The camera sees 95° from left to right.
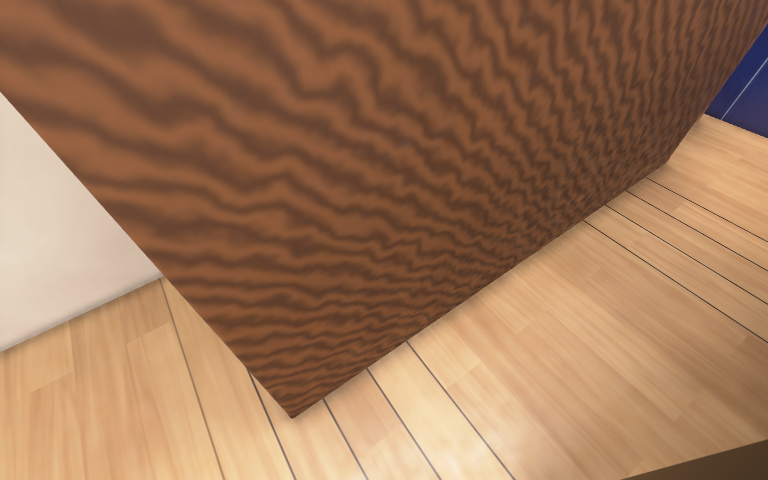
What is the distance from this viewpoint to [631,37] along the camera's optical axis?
597mm

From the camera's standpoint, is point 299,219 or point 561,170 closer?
point 299,219

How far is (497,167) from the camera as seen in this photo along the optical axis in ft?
1.999

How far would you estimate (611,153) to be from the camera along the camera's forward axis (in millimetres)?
901

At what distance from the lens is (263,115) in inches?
12.31

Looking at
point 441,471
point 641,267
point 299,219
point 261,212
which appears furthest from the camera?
point 641,267

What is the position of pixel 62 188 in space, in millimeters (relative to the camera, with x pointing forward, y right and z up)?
(769, -703, 113)

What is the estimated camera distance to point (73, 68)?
0.223 m

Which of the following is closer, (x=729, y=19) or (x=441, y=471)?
(x=441, y=471)

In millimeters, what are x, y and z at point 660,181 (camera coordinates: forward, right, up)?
(1254, 987, 209)

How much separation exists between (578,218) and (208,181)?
109.4cm

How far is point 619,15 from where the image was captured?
535 millimetres

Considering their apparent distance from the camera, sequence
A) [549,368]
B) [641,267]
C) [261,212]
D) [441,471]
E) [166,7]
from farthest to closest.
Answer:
[641,267] → [549,368] → [441,471] → [261,212] → [166,7]

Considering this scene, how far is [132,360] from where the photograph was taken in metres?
0.888

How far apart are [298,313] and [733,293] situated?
3.795ft

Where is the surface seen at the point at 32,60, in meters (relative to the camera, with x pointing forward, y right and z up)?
(0.210, -0.210, 0.107)

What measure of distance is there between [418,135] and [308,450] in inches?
26.91

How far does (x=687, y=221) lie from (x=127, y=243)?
1666 millimetres

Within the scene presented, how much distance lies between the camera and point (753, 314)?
2.990 feet

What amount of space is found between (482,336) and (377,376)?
0.285m

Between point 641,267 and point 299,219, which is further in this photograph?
point 641,267

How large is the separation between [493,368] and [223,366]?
66.1cm

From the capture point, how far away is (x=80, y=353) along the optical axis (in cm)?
90.5
